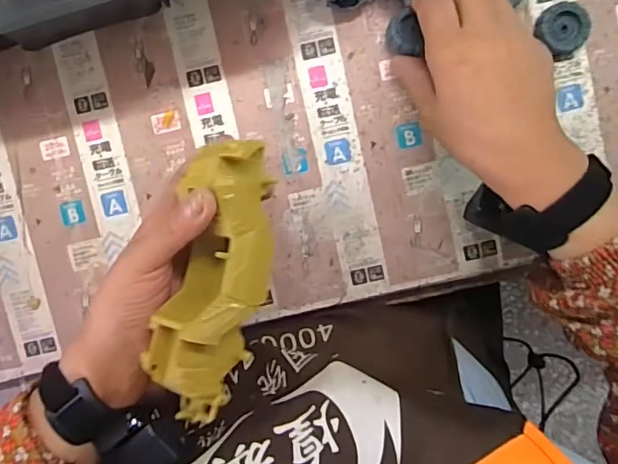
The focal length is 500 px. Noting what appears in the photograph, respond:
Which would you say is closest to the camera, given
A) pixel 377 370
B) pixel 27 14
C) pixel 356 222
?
pixel 27 14

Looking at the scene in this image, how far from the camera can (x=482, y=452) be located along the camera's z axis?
0.27 m

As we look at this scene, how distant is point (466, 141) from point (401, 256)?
123 mm

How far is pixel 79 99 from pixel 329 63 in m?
0.21

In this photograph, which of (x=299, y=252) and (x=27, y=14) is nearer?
(x=27, y=14)

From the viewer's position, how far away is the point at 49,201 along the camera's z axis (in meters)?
0.41

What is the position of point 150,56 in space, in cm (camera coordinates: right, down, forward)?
(-13.0, -14.3, 39.7)

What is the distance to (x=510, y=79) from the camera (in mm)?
325

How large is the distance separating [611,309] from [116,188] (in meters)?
0.37

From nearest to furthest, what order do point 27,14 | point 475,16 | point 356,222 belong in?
point 27,14 → point 475,16 → point 356,222

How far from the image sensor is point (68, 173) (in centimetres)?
40.7

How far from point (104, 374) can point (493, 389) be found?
0.32 meters

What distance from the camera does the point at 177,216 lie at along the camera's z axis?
0.980 ft

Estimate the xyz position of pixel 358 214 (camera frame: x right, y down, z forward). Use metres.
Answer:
(0.040, -0.014, 0.421)

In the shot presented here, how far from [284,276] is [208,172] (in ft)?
0.48

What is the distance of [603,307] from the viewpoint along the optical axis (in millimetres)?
321

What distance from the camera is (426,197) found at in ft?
1.38

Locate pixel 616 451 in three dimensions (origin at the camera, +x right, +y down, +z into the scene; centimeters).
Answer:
(20.6, 14.7, 35.8)

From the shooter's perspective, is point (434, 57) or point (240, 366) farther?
point (240, 366)

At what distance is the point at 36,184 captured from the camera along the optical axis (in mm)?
407

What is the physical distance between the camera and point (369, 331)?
40.8 cm

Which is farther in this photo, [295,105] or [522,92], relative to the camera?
[295,105]

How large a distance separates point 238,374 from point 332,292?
102mm
